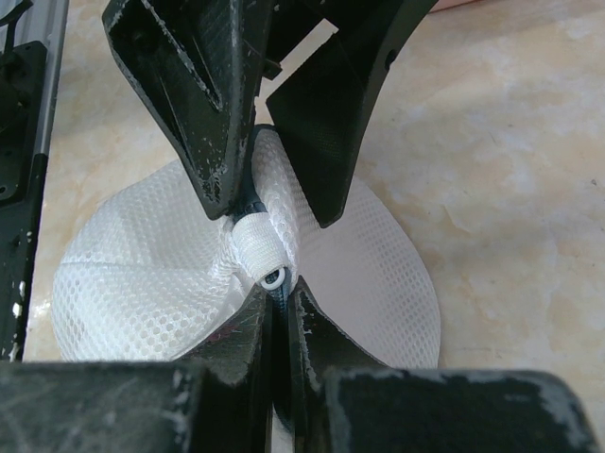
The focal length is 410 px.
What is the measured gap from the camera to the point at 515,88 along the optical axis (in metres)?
0.299

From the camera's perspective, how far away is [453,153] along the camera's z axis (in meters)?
0.285

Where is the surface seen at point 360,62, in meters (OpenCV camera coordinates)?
(0.025, -0.071, 0.179)

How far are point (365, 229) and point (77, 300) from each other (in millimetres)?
154

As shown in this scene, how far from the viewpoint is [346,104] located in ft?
0.594

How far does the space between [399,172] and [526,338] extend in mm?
130

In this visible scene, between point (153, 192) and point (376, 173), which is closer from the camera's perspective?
point (153, 192)

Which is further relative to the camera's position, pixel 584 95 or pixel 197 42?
pixel 584 95

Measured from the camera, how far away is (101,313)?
0.519ft

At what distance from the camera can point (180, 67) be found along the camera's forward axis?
0.462ft

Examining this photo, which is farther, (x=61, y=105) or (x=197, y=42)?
(x=61, y=105)

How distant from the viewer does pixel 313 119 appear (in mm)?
188

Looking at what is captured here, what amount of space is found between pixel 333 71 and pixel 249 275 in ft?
0.347

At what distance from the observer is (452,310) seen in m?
0.240

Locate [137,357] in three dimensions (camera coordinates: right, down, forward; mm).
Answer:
(-59, 47, 145)

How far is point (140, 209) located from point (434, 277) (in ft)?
0.565

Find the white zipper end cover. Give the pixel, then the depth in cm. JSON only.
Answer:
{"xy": [258, 247], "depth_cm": 13.0}

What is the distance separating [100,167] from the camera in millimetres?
342
